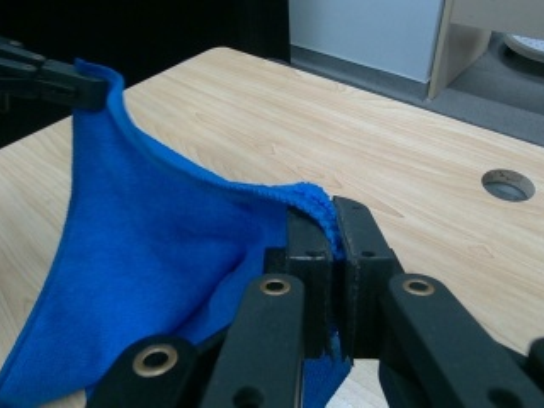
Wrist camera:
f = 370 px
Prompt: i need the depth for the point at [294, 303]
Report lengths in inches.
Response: It's 2.6 inches away.

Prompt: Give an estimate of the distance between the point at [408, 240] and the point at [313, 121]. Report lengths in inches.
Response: Around 8.7 inches.

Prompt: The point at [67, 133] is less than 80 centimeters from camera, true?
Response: yes

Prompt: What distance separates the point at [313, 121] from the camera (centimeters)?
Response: It's about 48.6 centimeters away.

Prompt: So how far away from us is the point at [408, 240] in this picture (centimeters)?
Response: About 33.2 centimeters from the camera.

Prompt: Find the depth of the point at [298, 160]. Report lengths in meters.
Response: Around 0.432 meters.

